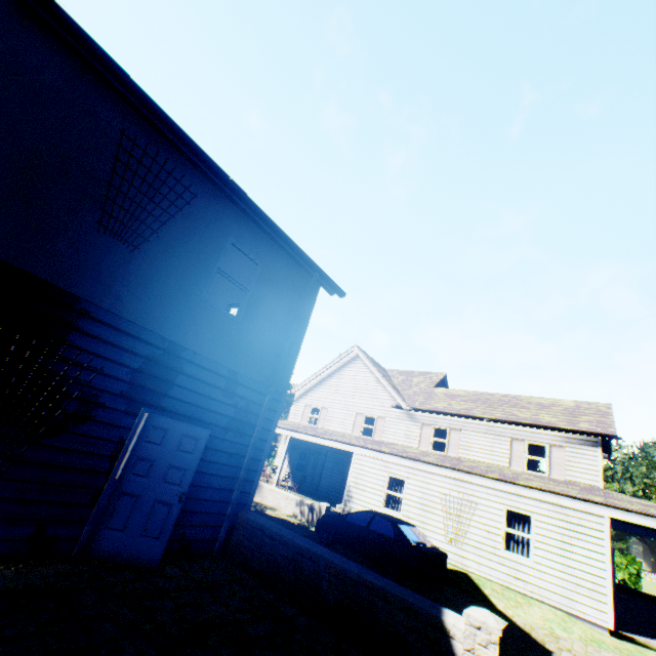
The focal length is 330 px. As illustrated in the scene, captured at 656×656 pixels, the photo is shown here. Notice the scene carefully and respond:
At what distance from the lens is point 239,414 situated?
7211 millimetres

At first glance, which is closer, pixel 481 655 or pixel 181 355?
pixel 481 655

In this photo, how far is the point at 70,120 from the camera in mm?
4918

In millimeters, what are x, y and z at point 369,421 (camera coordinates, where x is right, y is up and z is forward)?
(3287, -7425, 25969)

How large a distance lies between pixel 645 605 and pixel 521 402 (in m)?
11.0

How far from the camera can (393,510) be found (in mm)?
14961

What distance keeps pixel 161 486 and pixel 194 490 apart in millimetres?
1000

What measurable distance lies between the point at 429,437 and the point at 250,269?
1529 cm

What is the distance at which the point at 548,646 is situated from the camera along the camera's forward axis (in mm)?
8398

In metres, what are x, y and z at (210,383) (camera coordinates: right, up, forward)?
(-2.39, -1.14, 6.68)

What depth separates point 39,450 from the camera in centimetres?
457

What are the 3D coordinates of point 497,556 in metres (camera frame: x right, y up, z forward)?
(6.30, -8.46, 12.17)

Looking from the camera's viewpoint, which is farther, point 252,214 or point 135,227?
point 252,214

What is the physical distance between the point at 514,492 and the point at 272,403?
10845mm

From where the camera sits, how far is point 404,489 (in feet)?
49.4

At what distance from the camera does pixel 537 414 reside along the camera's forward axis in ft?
60.0

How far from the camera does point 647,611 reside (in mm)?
14969

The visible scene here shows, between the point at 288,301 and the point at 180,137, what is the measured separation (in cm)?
411

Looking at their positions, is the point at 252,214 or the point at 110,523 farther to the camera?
the point at 252,214

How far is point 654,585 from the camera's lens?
165 ft

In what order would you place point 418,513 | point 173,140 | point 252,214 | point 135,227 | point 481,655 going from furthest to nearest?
1. point 418,513
2. point 252,214
3. point 173,140
4. point 135,227
5. point 481,655

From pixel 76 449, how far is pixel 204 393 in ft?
7.10

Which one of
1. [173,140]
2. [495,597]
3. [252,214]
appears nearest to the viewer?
[173,140]
